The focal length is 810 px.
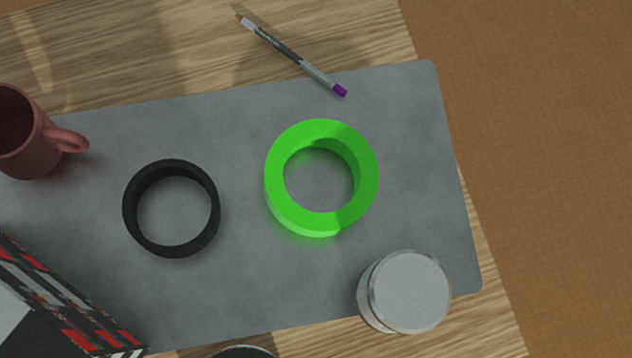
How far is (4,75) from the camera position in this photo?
820 mm

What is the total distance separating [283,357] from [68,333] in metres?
0.322

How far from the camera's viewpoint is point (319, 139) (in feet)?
2.628

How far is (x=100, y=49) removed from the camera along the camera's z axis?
0.834m

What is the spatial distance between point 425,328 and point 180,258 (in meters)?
0.255

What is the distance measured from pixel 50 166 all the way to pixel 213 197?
6.69 inches

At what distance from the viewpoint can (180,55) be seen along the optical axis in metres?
0.839

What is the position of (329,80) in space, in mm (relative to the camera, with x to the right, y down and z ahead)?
(14, -103, 839)

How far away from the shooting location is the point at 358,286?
2.546 ft

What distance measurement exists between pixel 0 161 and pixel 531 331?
3.556 feet

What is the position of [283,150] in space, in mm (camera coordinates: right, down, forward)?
(-32, -28, 780)

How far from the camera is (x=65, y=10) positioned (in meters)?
0.838

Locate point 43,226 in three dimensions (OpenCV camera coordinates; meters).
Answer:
(-0.268, 0.047, 0.795)

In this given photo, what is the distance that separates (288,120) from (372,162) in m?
0.107

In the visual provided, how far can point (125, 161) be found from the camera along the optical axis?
32.03 inches

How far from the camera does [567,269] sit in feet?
5.023

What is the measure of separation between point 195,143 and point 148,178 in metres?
0.068

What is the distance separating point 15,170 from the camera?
0.754 metres
